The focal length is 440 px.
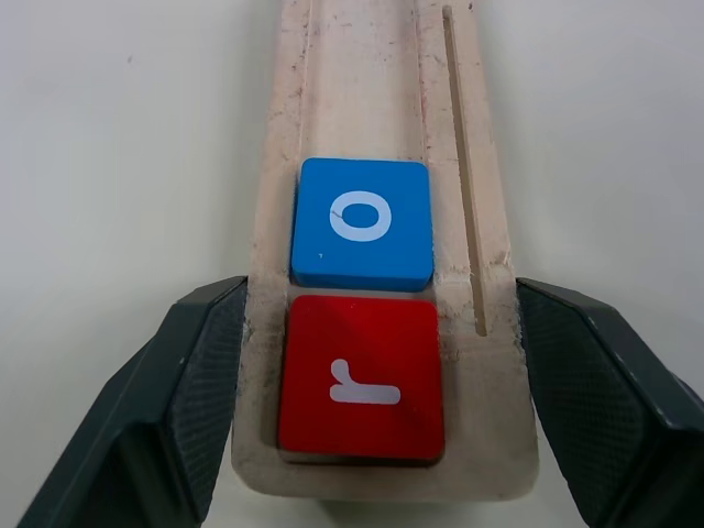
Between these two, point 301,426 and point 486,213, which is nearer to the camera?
point 301,426

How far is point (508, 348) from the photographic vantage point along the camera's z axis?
9.2 cm

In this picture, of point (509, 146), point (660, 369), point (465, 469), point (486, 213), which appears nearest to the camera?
point (660, 369)

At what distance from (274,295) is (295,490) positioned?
40mm

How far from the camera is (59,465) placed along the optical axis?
0.183 feet

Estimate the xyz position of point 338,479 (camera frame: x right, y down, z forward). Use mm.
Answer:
(-3, 41, 83)

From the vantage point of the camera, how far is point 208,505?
0.072m

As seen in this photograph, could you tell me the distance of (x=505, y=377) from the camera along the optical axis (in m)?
0.090

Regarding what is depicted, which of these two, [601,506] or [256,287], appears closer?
[601,506]

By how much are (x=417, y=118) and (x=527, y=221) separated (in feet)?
0.144

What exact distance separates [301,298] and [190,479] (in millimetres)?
40

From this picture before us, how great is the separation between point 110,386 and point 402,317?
54mm

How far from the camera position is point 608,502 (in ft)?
0.217

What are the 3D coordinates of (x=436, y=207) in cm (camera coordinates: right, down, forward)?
(2.1, -1.5, 10.7)

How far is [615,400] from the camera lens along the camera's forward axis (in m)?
0.063

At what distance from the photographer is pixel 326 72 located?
0.124 m

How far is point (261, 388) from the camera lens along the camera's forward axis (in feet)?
0.294

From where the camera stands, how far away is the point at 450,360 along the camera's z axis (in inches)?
3.59

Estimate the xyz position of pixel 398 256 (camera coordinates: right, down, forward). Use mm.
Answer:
(10, -2, 96)

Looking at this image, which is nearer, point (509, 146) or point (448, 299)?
point (448, 299)

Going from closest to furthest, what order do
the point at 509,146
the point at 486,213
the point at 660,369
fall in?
the point at 660,369 → the point at 486,213 → the point at 509,146

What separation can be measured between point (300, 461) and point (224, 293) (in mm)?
36

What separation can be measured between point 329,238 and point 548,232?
0.067 metres
